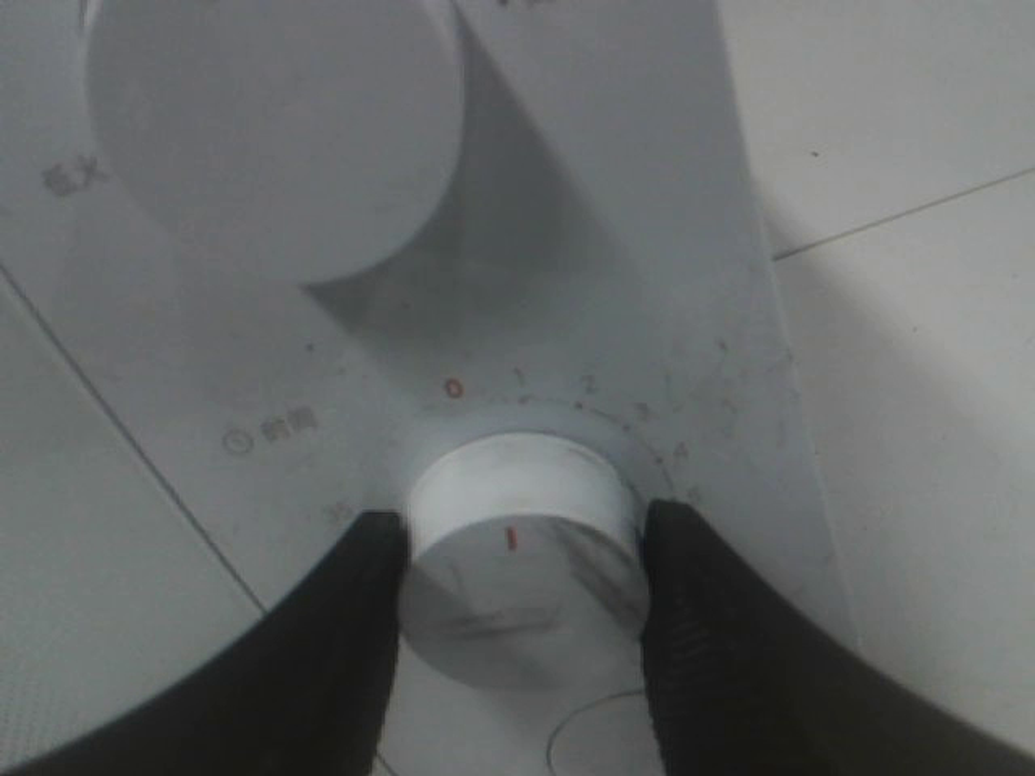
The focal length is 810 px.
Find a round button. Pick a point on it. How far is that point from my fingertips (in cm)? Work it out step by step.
Where the fingertips would meet: at (518, 566), depth ≈ 12.0 cm
Round button: at (285, 133), depth ≈ 8.1 cm
Ahead = object depth − fingertip depth = 8.1 − 12.0 = -3.9 cm
Right of the fingertips ≈ -2.3 cm
Down from the fingertips ≈ -5.3 cm
Distance = √(ahead² + right² + down²) = √((-3.9)² + (-2.3)² + (-5.3)²) = 7.0 cm
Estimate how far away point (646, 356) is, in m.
0.115
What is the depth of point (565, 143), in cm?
9.9
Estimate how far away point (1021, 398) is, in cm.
25.4
